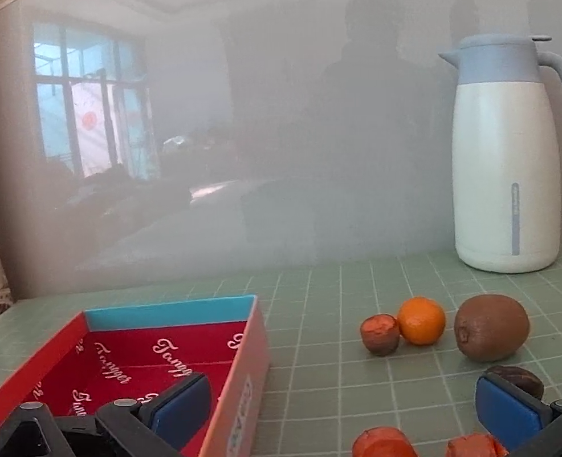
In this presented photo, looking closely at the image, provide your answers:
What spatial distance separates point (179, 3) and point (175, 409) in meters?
0.581

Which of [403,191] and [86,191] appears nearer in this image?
[403,191]

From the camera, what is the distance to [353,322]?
38.4 cm

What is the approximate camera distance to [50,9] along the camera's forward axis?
56.9cm

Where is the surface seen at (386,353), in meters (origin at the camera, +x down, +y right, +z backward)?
(0.096, 0.081, -0.312)

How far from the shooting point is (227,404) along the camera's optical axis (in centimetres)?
20.1

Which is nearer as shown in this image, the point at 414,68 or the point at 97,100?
the point at 414,68

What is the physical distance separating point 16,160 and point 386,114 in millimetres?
600

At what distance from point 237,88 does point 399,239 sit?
0.978 ft

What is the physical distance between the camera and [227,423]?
0.640ft

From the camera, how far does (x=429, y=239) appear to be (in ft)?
1.796

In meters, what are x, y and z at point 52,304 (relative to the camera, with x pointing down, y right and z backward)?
(0.104, -0.352, -0.576)

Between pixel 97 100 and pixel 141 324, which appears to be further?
pixel 97 100

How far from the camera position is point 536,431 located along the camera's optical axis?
0.081 meters

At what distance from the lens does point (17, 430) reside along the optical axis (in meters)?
0.076

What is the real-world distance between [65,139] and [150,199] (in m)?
0.184

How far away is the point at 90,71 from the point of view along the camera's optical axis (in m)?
0.578

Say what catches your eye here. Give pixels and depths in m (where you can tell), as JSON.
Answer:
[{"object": "dark date", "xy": [513, 378]}, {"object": "kiwi", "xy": [492, 327], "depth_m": 0.262}, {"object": "grey-blue lid", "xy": [499, 62], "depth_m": 0.384}, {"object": "red box", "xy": [77, 378], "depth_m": 0.317}, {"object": "cut reddish fruit", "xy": [379, 334], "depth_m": 0.308}]
